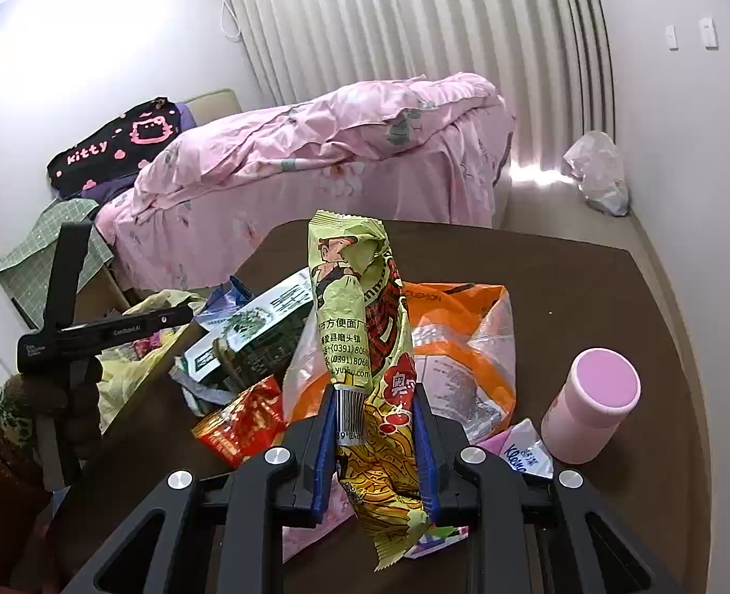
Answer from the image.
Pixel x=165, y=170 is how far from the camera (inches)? 31.5 inches
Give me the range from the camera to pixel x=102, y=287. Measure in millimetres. 1508 millimetres
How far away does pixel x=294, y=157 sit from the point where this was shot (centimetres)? 58.7 centimetres
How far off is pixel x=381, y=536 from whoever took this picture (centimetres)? 9.2 centimetres
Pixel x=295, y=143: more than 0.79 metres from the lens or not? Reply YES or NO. NO
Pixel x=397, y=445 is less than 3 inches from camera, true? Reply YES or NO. NO
